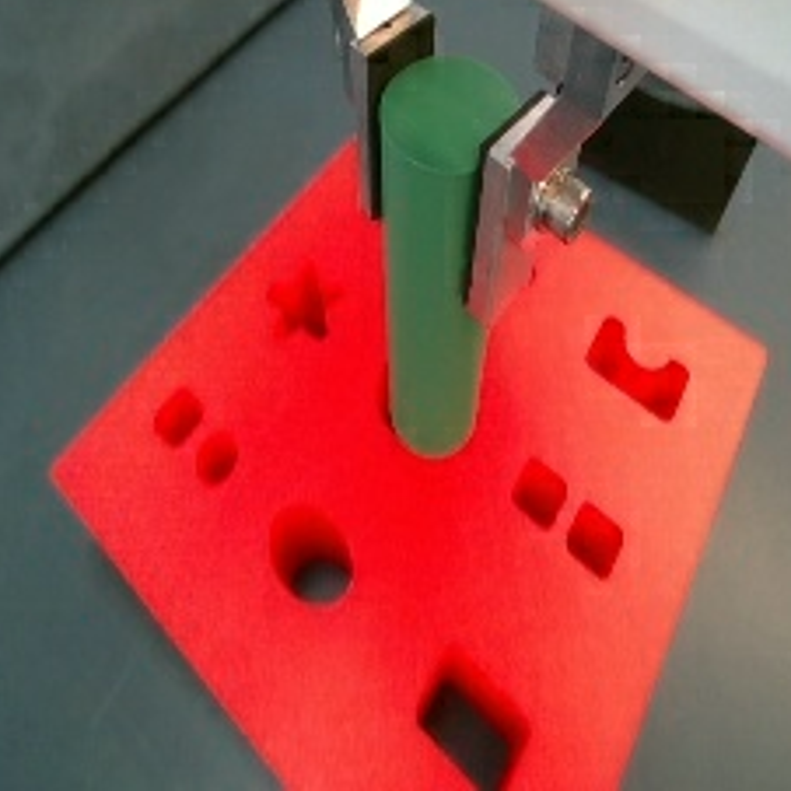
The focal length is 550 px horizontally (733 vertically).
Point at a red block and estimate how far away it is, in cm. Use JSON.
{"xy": [537, 579], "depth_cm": 20.6}
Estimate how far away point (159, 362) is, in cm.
25.2
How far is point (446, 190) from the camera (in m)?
0.119
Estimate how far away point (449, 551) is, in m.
0.212
